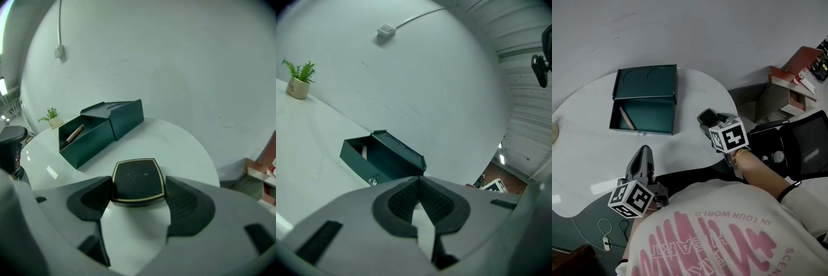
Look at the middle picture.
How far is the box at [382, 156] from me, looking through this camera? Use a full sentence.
Relative to the camera, the box at [382, 156] sits at a depth of 31.0 cm.

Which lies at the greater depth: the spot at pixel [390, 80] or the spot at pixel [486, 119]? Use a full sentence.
When the spot at pixel [390, 80] and the spot at pixel [486, 119] are compared by camera distance, the farther is the spot at pixel [486, 119].

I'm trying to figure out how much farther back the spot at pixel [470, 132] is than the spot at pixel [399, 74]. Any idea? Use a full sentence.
Depth-wise, the spot at pixel [470, 132] exceeds the spot at pixel [399, 74] by 28.8 cm.

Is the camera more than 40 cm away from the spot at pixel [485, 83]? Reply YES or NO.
YES

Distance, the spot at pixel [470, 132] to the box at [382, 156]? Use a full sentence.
The distance separating the spot at pixel [470, 132] and the box at [382, 156] is roughly 79.5 cm.

